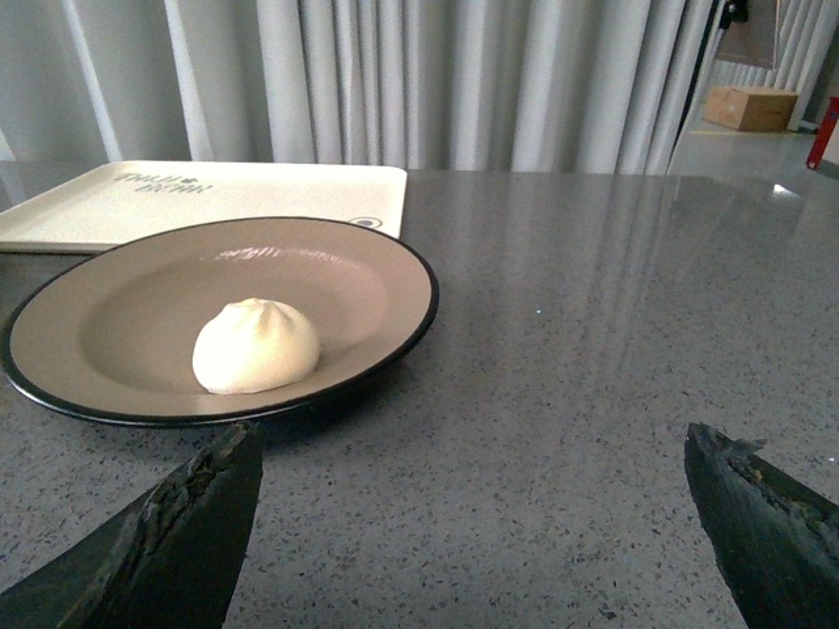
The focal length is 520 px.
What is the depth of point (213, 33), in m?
0.636
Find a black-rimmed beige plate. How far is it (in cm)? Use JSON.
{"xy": [97, 346], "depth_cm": 27.0}
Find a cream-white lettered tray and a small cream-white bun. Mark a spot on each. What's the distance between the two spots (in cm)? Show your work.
Cream-white lettered tray: at (123, 202), depth ≈ 57.7 cm
Small cream-white bun: at (260, 346), depth ≈ 22.6 cm
Gap across the image ≈ 29.8 cm
Depth gap = 57.7 - 22.6 = 35.1 cm
Distance = √(gap across the image² + depth gap²) = √(29.8² + 35.1²) = 46.0 cm
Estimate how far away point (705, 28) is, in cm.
63.3
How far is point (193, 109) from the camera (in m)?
0.670
